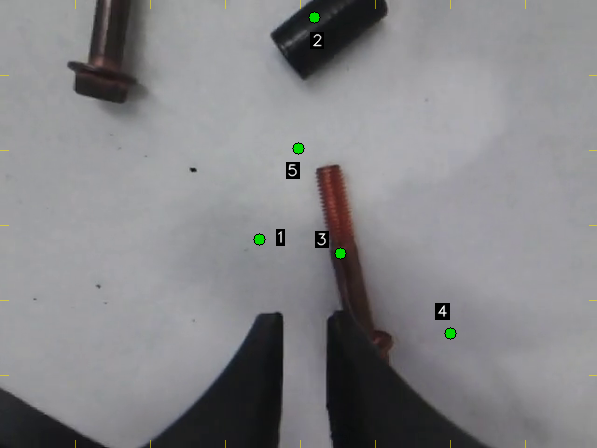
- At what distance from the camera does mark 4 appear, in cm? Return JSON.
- {"estimate_cm": 18.0}
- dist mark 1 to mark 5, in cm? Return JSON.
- {"estimate_cm": 3.7}
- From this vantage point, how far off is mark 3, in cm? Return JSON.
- {"estimate_cm": 16.2}
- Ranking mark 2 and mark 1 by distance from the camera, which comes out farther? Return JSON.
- {"estimate": "mark 1"}
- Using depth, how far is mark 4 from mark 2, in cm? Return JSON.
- {"estimate_cm": 12.7}
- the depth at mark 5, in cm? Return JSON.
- {"estimate_cm": 16.4}
